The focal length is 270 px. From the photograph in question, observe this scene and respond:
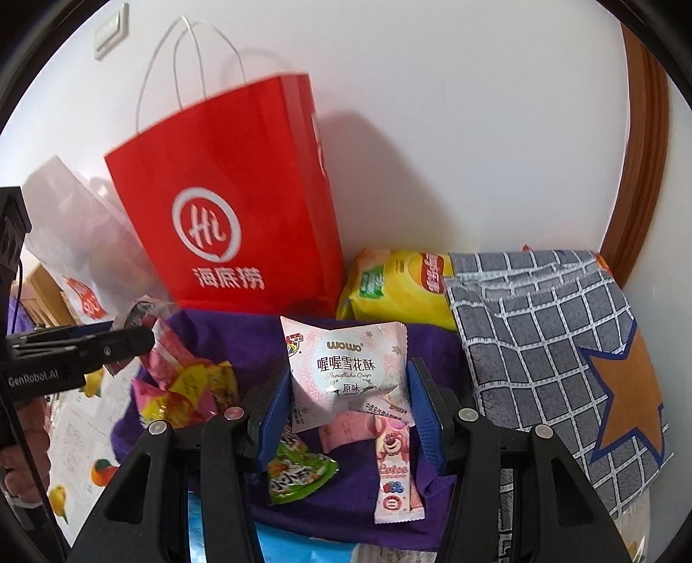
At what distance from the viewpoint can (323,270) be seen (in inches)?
9.94

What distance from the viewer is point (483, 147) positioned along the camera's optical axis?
25.8 centimetres

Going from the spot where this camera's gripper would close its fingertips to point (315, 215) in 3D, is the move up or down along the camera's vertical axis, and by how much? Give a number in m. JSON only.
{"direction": "up", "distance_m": 0.105}

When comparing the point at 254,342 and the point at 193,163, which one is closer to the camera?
the point at 193,163

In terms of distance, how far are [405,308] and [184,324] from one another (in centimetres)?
28.2

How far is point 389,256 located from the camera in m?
0.327

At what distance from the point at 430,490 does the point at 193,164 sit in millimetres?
320

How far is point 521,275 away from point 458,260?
82 mm

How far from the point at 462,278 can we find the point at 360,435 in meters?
0.192

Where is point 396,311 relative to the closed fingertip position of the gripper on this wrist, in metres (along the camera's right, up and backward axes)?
(0.047, 0.019, -0.155)

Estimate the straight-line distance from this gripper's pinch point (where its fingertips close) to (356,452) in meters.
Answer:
0.126

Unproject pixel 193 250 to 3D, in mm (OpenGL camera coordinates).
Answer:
(-168, 47, -247)

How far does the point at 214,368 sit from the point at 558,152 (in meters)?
0.481

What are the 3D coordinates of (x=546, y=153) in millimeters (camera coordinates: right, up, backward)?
(255, 184, -243)

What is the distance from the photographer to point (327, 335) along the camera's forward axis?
0.110 m

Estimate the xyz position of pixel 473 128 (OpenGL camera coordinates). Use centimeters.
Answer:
(14.4, 19.5, -24.5)

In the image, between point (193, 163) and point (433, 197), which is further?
point (433, 197)

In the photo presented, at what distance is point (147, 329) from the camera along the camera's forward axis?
13.4 centimetres

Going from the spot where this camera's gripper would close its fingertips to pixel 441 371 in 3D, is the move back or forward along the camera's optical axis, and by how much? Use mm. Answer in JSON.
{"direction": "forward", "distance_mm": 99}

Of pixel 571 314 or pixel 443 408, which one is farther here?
pixel 571 314

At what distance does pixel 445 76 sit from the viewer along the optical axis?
207mm

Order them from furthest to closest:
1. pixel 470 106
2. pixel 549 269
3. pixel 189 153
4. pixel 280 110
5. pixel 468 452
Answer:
pixel 549 269
pixel 470 106
pixel 189 153
pixel 280 110
pixel 468 452

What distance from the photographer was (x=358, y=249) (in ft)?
1.206

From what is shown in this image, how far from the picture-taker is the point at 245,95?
0.445ft

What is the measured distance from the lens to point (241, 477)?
54 millimetres

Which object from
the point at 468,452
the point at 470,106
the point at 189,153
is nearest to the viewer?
the point at 468,452

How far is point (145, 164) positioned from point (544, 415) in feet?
1.442
